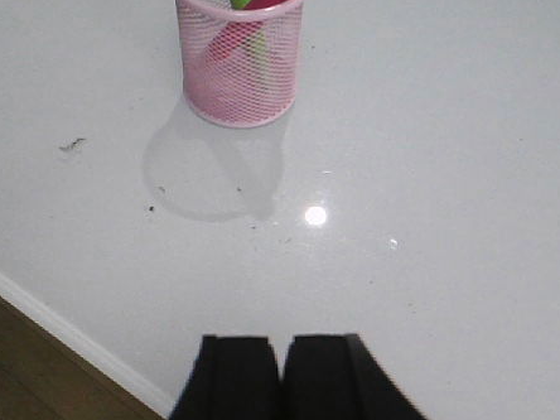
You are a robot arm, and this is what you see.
1. How far from the camera would you say the surface at (157,203) is?
I'd estimate 38.9 centimetres.
2. How far from the surface at (163,42) is the surface at (157,203)?
They're about 15.0 centimetres apart.
3. How far is the surface at (280,230) from where the picture was taken?
I'd estimate 38.5 centimetres.
4. Please compare the surface at (293,133) and the surface at (426,285) and say which is nearer to the camera.
The closer one is the surface at (426,285).
5. please estimate depth for the surface at (68,377)
It's 114.6 centimetres away.
6. Does the surface at (401,221) appear closer to the camera than the surface at (163,42) in this picture? True or false?
true
7. Could you tell me how far apart the surface at (280,230) and the surface at (293,133) really are?
Approximately 8.1 centimetres.
